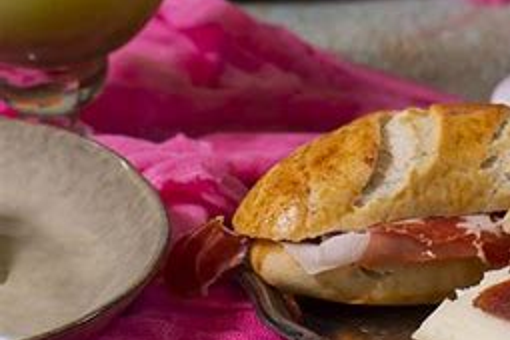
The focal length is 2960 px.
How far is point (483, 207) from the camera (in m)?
1.058
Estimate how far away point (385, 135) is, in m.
1.077
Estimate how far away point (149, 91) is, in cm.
131.4
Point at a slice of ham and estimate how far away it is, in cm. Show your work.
Location: (341, 251)
Edge pixels: (165, 267), (509, 239)
Span in pixels = sqrt((509 - 165)^2 + (267 - 239)^2) = 345 px
Physical span ≈ 12.3 cm
Depth = focal length * physical span / span in pixels = 2960 * 12.3 / 345 = 105.5 cm
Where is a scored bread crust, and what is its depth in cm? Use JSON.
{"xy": [409, 169], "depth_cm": 106.0}
